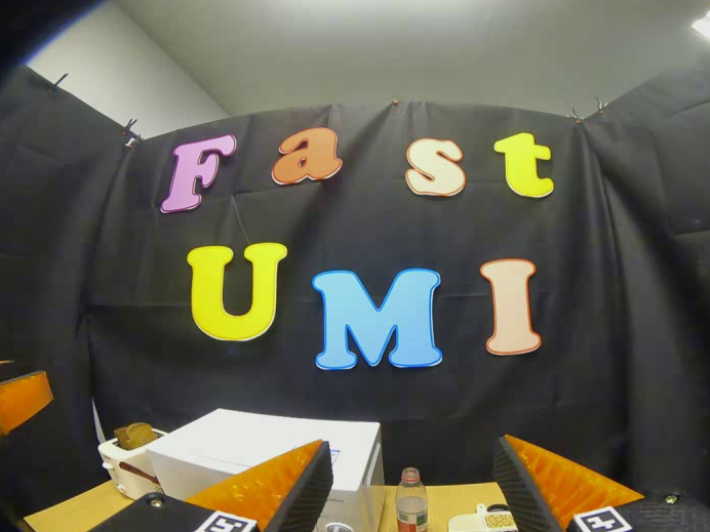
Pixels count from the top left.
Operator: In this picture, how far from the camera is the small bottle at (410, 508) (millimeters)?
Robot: 396 mm
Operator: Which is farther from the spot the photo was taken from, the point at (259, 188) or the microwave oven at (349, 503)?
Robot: the point at (259, 188)
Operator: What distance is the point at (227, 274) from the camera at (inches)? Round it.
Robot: 37 in
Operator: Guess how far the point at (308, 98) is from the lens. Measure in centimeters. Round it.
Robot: 233 cm
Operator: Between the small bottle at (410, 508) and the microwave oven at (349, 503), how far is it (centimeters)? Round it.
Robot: 14 cm
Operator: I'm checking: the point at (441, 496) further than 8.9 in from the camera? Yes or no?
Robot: yes
